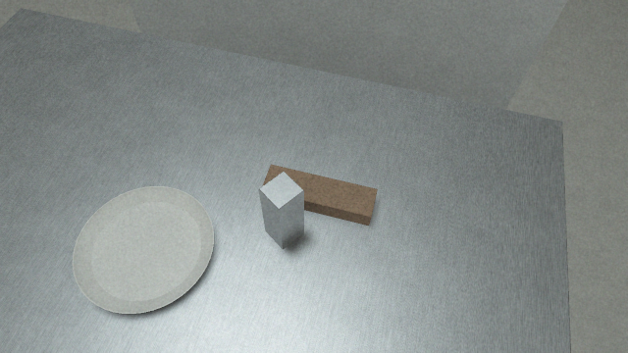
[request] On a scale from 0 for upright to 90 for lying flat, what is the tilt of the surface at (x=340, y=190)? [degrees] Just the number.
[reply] 90
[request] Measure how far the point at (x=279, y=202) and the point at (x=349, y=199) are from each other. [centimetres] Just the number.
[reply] 12.1
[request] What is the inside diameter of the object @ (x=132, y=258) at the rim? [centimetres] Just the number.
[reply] 15.9
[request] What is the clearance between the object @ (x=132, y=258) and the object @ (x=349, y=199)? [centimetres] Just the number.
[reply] 6.9
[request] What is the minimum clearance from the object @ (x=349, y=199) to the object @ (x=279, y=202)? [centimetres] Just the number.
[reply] 1.2
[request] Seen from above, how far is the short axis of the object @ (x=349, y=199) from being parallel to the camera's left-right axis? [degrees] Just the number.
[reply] 77
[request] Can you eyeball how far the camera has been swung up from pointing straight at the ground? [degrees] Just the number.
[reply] 33
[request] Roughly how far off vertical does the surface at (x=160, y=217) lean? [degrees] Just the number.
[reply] 90
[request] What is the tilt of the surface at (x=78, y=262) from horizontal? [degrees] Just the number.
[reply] 35
